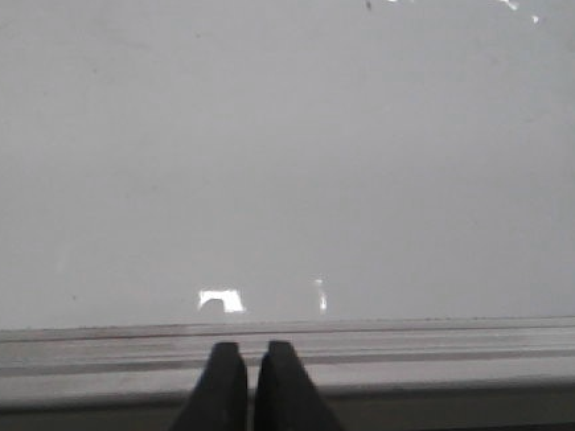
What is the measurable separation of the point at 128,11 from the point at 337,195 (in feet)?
0.259

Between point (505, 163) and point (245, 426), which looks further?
point (505, 163)

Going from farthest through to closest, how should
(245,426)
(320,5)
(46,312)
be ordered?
1. (320,5)
2. (46,312)
3. (245,426)

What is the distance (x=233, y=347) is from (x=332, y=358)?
7.1cm

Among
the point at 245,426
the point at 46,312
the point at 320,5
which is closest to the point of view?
the point at 245,426

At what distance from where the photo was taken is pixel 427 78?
0.199 meters

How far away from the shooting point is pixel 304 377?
98 mm

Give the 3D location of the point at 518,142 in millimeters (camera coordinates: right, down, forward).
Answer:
(70, -22, 203)

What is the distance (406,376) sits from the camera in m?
0.180

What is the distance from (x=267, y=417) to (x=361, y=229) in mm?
103

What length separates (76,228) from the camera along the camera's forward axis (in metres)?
0.174

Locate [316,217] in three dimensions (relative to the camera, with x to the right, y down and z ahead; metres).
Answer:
(0.008, 0.001, 0.188)

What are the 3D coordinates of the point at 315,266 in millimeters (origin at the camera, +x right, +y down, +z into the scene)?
(8, 14, 186)

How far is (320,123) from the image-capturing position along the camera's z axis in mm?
190

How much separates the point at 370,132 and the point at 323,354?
0.066 m

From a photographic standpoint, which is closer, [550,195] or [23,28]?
[23,28]

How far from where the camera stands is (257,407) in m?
0.102

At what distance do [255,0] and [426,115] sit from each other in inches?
2.40

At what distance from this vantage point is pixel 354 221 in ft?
0.623

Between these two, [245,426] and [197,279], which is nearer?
[245,426]

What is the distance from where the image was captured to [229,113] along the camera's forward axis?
0.185m

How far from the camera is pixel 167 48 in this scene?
18.3 centimetres
